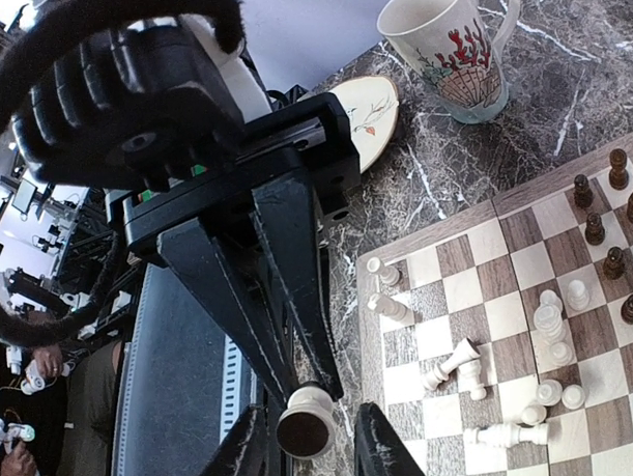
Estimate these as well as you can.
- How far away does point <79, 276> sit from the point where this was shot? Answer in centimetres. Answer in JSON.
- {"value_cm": 281.8}
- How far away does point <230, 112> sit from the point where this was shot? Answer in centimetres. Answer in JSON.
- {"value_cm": 6.9}
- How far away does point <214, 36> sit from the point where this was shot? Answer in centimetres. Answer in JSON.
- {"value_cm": 6.5}
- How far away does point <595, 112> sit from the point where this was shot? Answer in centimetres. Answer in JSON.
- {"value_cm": 24.7}
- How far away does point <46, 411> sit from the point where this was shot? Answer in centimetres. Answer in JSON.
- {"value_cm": 72.7}
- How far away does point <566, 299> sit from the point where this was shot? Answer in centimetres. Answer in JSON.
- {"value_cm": 19.8}
